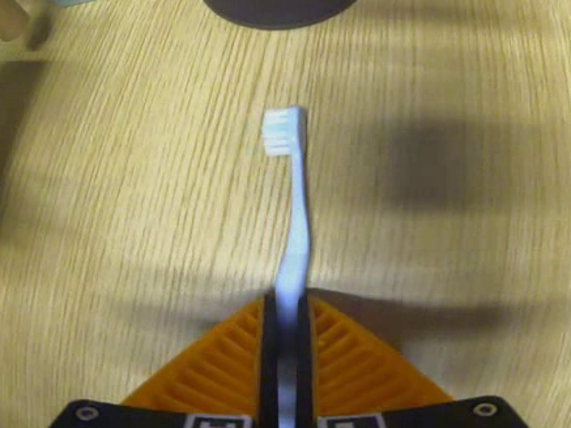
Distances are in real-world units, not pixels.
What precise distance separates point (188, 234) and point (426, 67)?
12.2 cm

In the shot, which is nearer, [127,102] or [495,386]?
[495,386]

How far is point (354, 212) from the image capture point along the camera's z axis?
152mm

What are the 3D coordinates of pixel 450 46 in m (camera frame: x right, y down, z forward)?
(0.072, -0.078, 0.156)

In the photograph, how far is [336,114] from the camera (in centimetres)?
15.8

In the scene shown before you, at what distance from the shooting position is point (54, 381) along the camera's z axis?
0.16 metres

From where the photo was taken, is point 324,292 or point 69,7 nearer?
point 324,292

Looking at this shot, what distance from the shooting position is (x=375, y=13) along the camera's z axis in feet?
0.53

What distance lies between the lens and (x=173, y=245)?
158mm

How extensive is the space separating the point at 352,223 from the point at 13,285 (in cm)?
15.4

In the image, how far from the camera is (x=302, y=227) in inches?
5.95

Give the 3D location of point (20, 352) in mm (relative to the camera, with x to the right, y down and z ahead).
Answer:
(-121, 83, 159)

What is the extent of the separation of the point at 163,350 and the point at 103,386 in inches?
1.49

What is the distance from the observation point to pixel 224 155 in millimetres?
161

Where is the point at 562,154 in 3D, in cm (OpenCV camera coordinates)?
(11.4, -2.1, 14.4)

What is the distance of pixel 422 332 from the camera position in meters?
0.14

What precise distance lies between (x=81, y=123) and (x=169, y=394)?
0.456 ft

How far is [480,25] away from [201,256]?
163 millimetres

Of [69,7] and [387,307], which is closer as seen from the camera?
[387,307]

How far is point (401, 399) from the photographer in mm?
95

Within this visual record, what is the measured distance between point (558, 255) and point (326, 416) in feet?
0.38
